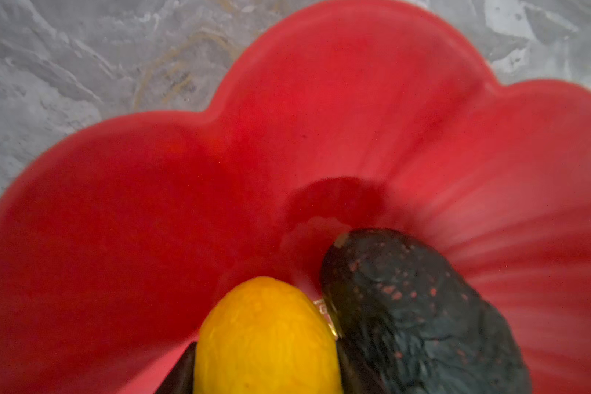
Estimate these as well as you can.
If this photo were flipped top-to-bottom, would the yellow fruit at (267, 364) appear to the right or left of the dark avocado at (433, 340)?

left

Which side of the yellow fruit at (267, 364), right or left in the image, would need padding to protect it from a sideways knock against the dark avocado at (433, 340)?

right

